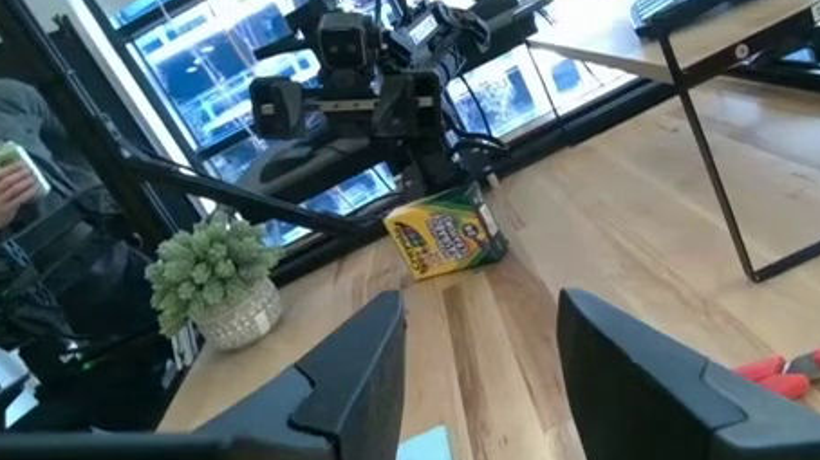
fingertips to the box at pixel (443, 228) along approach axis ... 0.423 m
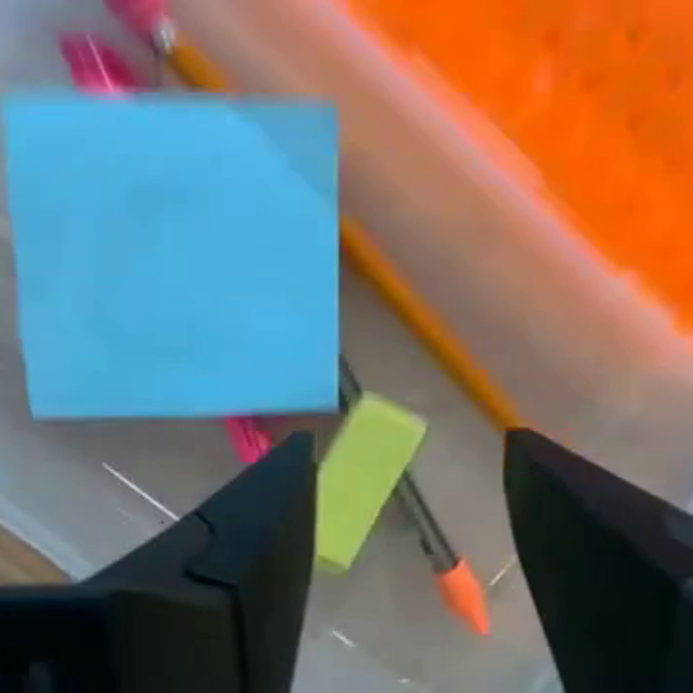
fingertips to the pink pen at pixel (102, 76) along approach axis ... 0.078 m
